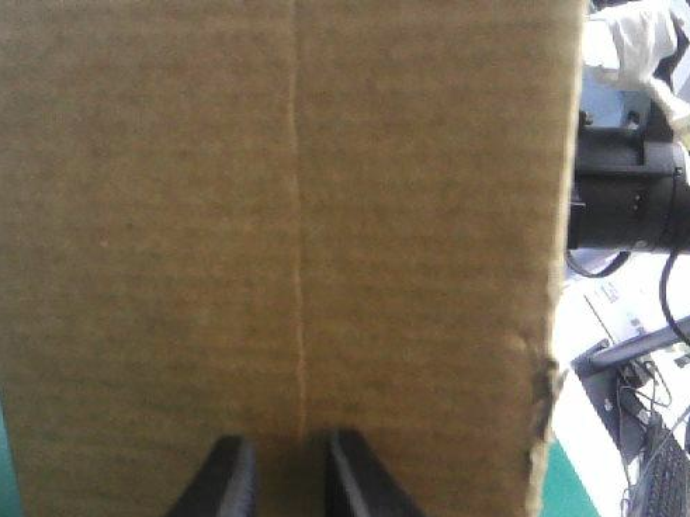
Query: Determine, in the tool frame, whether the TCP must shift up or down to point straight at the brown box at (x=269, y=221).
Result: Up.
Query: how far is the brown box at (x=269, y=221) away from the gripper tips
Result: Approximately 4.5 centimetres.
